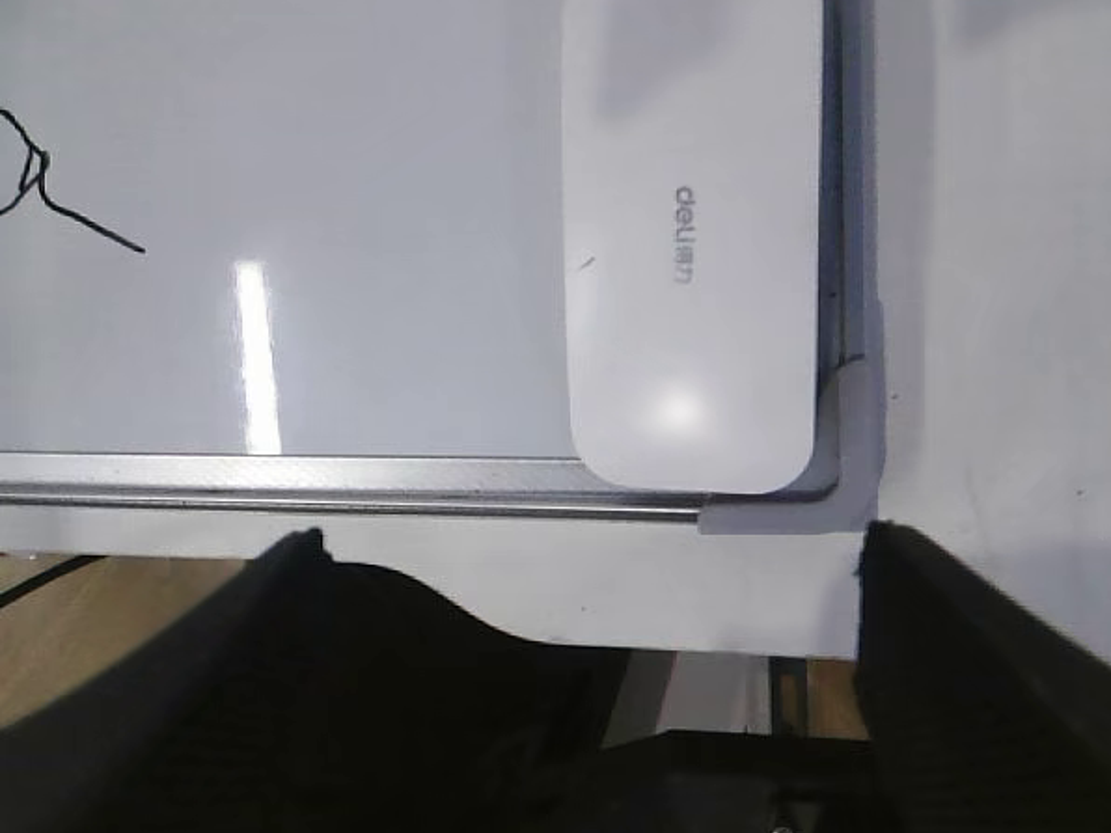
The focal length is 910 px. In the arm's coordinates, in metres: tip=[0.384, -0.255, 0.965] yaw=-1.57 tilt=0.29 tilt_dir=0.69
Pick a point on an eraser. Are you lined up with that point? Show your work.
Eraser: at (694, 241)
Going straight down, the gripper lands at: (665, 408)
Gap right in the picture ~ 0.007 m
Gap up in the picture ~ 0.041 m
Picture right, in the arm's axes = (cos(yaw), sin(yaw)) = (cos(-1.57), sin(-1.57)) = (0.001, -1.000)
Picture up, in the arm's axes = (-sin(yaw), cos(yaw)) = (1.000, 0.001)
Move = gap right * picture right + gap up * picture up = 0.007 * (0.001, -1.000) + 0.041 * (1.000, 0.001) = (0.041, -0.007) m
New position = tip + move = (0.384, -0.255) + (0.041, -0.007) = (0.425, -0.262) m
Distance to move = sqrt(0.041**2 + (-0.007)**2) = 0.042 m
Lined up (within 0.02 m)? 0.042 >= 0.02, so no
